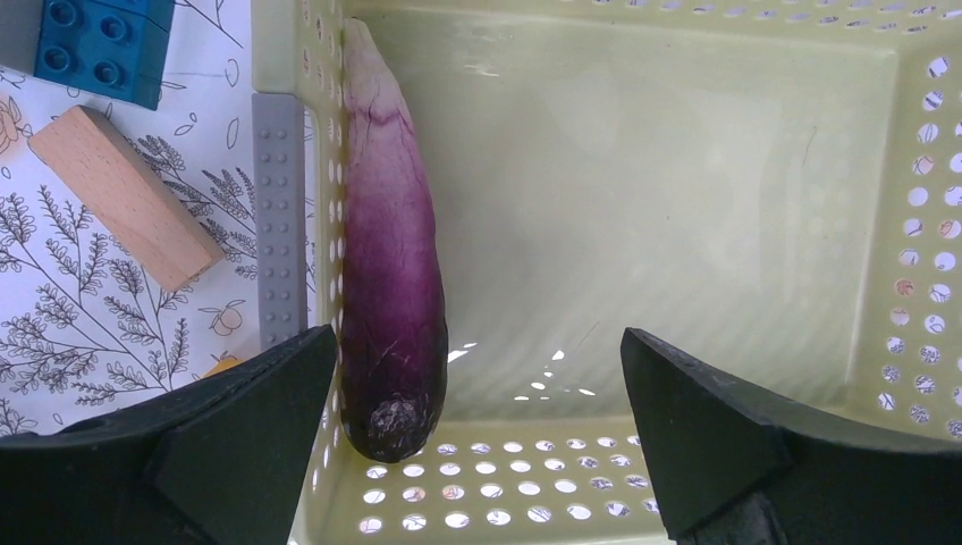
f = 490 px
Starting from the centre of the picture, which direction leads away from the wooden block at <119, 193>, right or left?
right
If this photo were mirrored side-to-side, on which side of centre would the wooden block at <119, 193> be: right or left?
right
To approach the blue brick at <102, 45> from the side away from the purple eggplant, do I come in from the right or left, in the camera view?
left
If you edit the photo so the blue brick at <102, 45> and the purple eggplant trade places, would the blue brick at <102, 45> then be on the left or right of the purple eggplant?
right
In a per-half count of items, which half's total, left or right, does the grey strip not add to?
right
